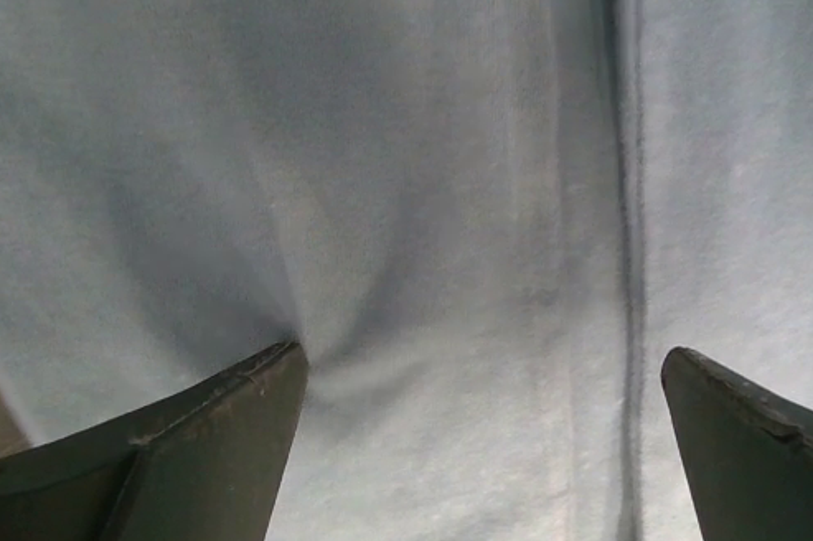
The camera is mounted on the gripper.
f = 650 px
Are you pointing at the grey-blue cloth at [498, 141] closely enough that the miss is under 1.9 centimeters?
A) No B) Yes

A

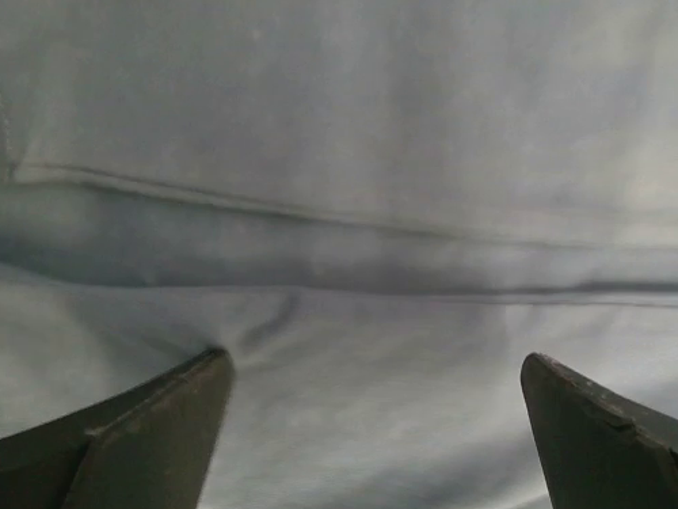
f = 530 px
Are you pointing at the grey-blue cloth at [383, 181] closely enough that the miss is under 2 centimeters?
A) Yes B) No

B

